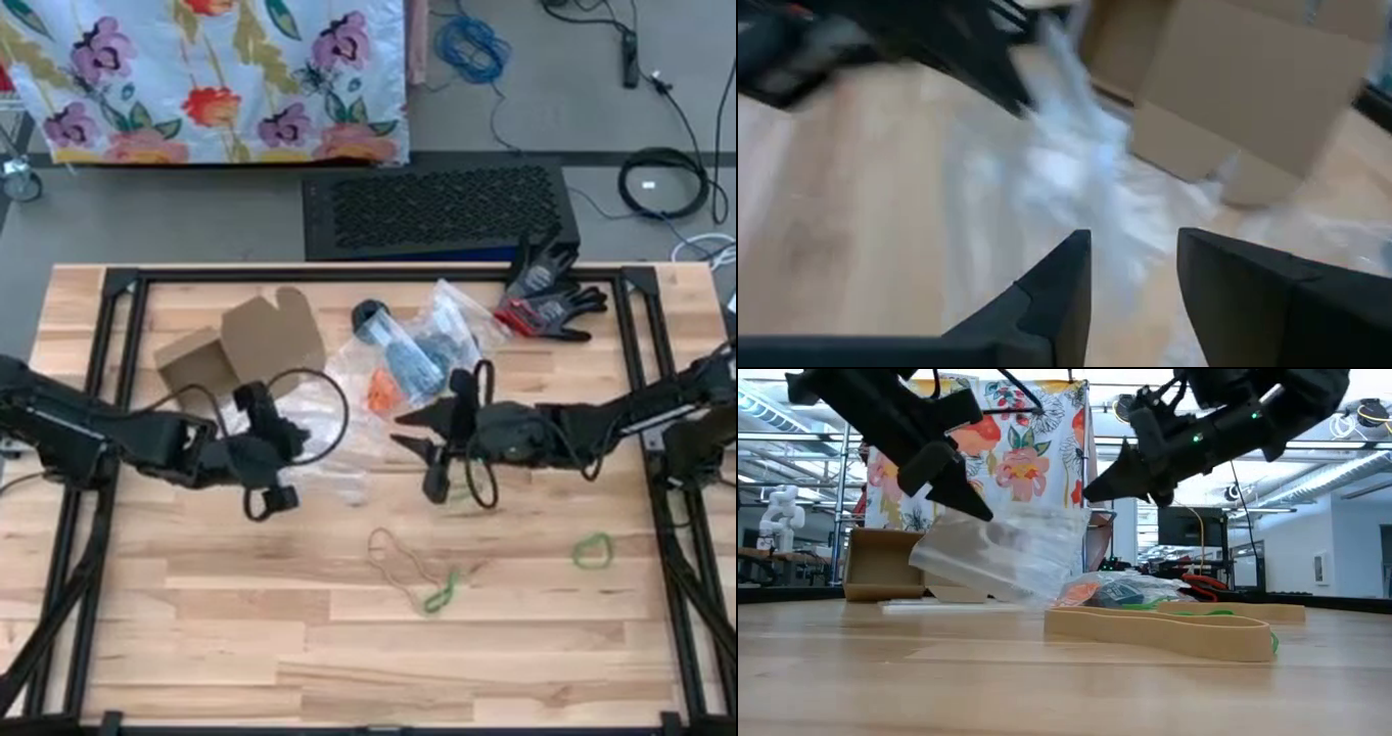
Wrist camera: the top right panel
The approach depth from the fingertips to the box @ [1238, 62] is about 9.5 in.
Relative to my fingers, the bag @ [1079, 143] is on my left.
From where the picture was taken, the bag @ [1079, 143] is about 14.7 in away.
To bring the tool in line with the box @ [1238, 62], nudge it right.
